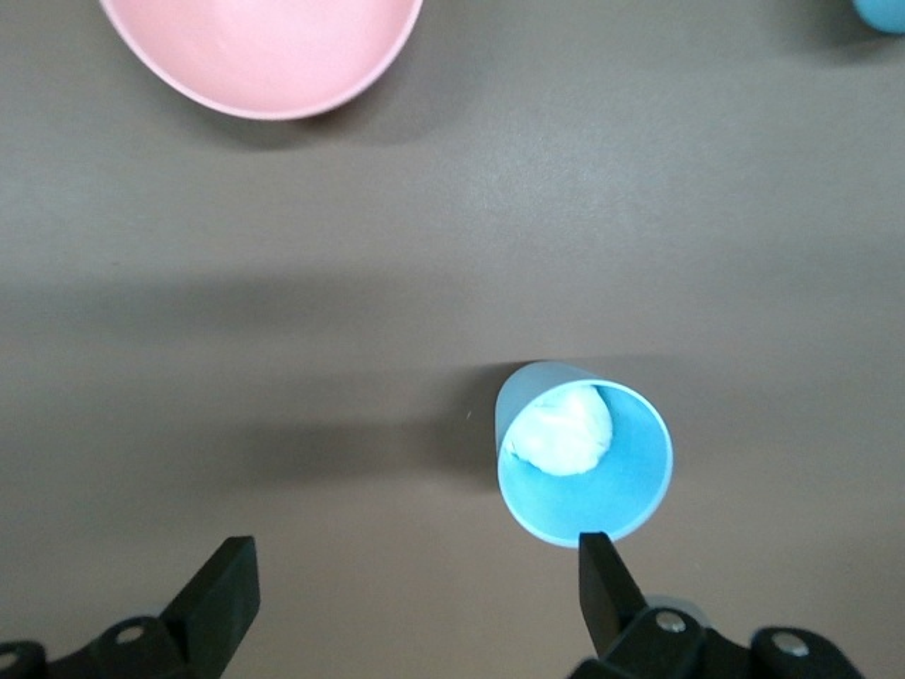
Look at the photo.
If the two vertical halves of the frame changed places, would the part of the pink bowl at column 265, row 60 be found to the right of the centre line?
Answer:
yes
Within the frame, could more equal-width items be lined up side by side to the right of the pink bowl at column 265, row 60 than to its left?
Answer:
yes
